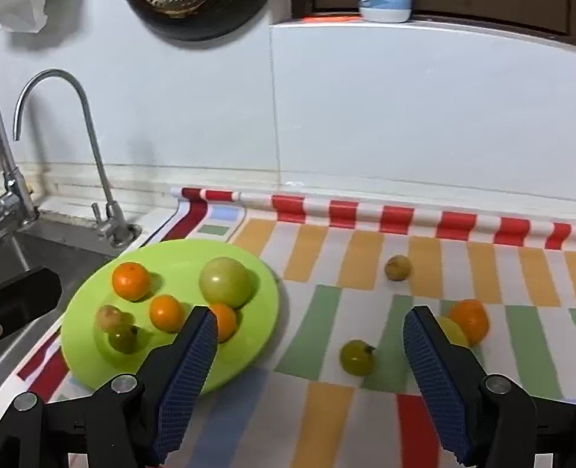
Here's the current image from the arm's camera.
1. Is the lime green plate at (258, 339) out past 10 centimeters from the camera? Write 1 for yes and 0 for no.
1
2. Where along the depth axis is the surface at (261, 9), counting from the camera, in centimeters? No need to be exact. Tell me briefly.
The surface at (261, 9) is at a depth of 35 centimeters.
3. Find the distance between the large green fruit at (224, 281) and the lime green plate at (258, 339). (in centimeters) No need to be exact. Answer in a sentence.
Taking depth into account, the large green fruit at (224, 281) and the lime green plate at (258, 339) are 6 centimeters apart.
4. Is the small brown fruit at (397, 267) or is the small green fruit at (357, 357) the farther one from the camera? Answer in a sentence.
Of the small brown fruit at (397, 267) and the small green fruit at (357, 357), the camera is farther from the small brown fruit.
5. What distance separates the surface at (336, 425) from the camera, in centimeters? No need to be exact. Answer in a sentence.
Along the camera's viewing axis, the surface at (336, 425) is 24 centimeters out.
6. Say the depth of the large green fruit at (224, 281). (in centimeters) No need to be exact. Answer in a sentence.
The distance between the camera and the large green fruit at (224, 281) comes out to 32 centimeters.
